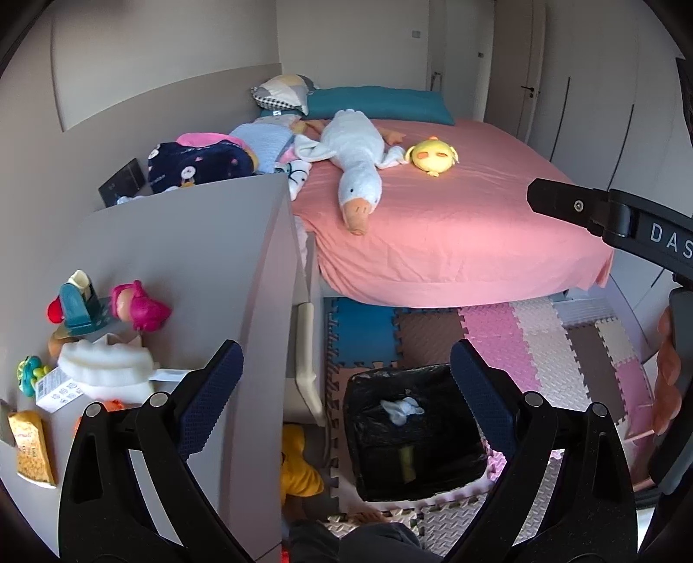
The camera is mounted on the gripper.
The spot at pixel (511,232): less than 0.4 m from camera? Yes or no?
No.
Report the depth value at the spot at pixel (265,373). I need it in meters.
0.249 m.
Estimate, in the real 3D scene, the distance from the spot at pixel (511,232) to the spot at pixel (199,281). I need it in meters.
0.936 m.
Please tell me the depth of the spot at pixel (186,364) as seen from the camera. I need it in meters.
0.174 m.
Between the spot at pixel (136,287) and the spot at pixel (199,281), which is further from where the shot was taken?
The spot at pixel (199,281).
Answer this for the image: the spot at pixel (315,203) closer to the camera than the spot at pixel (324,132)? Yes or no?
Yes.
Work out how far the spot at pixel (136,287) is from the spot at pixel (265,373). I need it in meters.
0.152 m.
